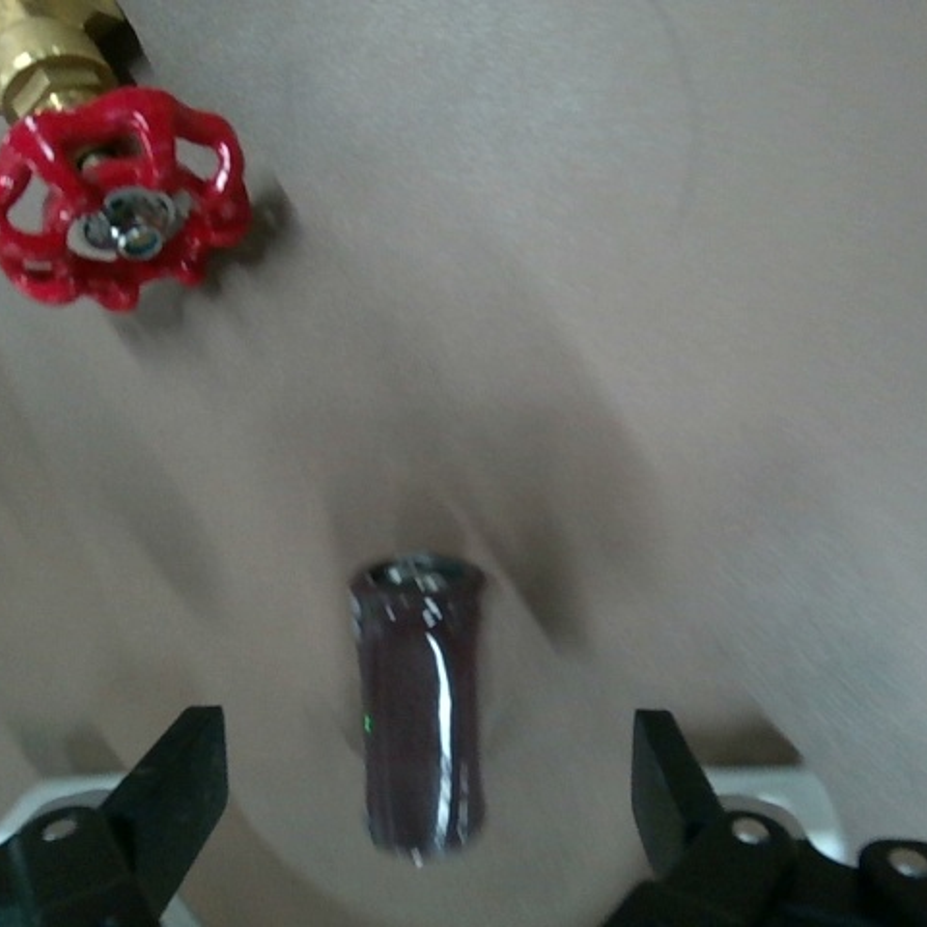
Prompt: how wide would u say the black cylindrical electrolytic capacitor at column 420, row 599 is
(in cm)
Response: 2.5 cm

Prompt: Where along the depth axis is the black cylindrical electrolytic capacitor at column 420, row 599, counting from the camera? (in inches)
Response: 6.3 in

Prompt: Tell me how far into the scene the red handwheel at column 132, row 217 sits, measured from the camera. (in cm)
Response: 14.0 cm

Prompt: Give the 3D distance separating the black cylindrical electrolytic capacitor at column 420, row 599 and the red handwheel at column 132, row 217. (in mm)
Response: 94 mm

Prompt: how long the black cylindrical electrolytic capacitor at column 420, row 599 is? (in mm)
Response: 68 mm

